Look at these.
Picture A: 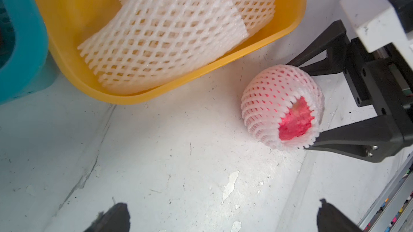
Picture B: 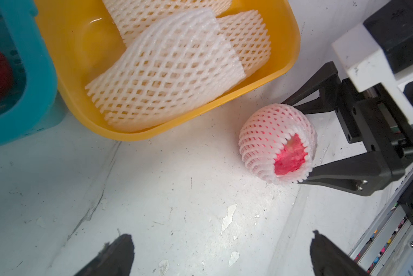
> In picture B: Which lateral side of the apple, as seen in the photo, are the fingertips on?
left
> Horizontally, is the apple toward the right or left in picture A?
right
